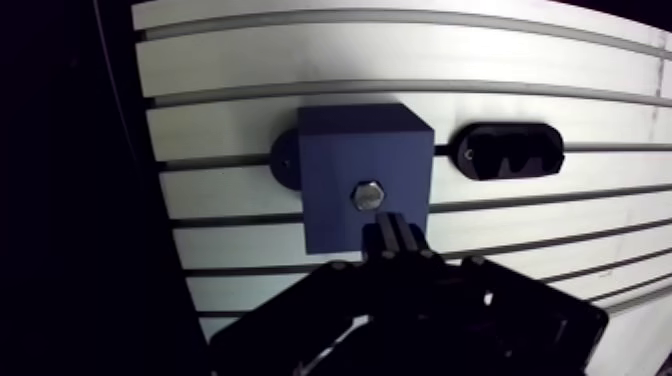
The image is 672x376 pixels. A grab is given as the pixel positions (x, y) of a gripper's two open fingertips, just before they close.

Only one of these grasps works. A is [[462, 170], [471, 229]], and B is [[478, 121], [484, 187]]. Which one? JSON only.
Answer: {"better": "B", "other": "slips"}

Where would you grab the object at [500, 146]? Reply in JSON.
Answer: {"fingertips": [[494, 191], [527, 105]]}

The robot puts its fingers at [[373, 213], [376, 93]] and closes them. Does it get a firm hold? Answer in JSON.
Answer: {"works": true}

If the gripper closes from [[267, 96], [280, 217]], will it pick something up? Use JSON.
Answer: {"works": false, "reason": "slips"}

